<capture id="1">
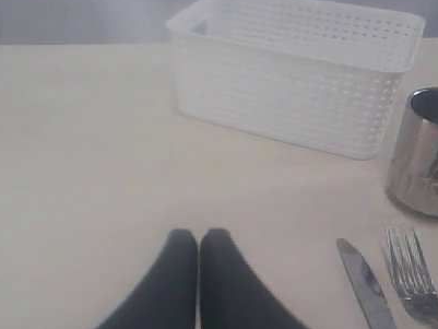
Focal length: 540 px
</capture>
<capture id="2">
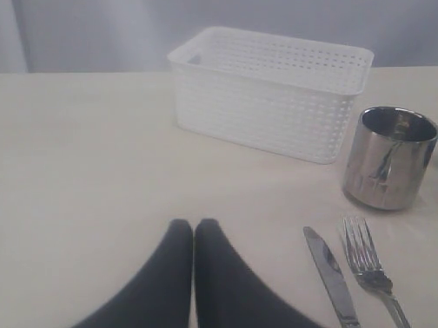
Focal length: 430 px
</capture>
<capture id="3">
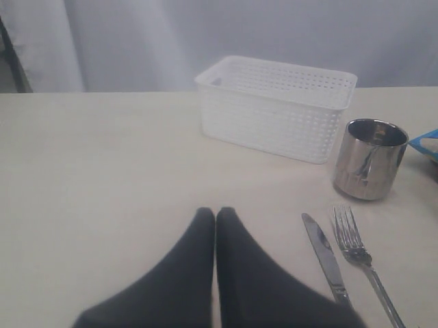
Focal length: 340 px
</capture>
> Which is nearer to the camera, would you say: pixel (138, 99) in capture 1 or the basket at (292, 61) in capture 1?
Between pixel (138, 99) in capture 1 and the basket at (292, 61) in capture 1, the one closer to the camera is the basket at (292, 61) in capture 1.
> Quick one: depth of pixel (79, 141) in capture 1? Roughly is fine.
The estimated depth of pixel (79, 141) in capture 1 from the camera is 494 millimetres.
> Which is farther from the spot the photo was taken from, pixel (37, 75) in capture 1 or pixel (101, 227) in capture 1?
When pixel (37, 75) in capture 1 and pixel (101, 227) in capture 1 are compared by camera distance, the farther is pixel (37, 75) in capture 1.
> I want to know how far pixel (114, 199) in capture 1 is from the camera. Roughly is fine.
Seen from the camera, pixel (114, 199) in capture 1 lies at a depth of 427 millimetres.
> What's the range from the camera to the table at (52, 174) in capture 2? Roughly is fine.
From the lens, the table at (52, 174) in capture 2 is about 450 millimetres away.
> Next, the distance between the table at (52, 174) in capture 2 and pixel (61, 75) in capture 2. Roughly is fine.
Taking depth into account, the table at (52, 174) in capture 2 and pixel (61, 75) in capture 2 are 275 millimetres apart.
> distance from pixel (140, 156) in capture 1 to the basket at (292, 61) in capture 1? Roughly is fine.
The 3D distance between pixel (140, 156) in capture 1 and the basket at (292, 61) in capture 1 comes to 155 millimetres.
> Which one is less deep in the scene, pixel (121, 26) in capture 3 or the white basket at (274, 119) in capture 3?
From the camera's viewpoint, the closer of pixel (121, 26) in capture 3 and the white basket at (274, 119) in capture 3 is the white basket at (274, 119) in capture 3.
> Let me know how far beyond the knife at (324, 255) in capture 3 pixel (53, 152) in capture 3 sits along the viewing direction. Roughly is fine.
The front-to-back separation from the knife at (324, 255) in capture 3 back to pixel (53, 152) in capture 3 is 159 millimetres.
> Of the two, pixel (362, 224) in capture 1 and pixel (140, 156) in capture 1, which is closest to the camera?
Of pixel (362, 224) in capture 1 and pixel (140, 156) in capture 1, the one in front from the camera's view is pixel (362, 224) in capture 1.
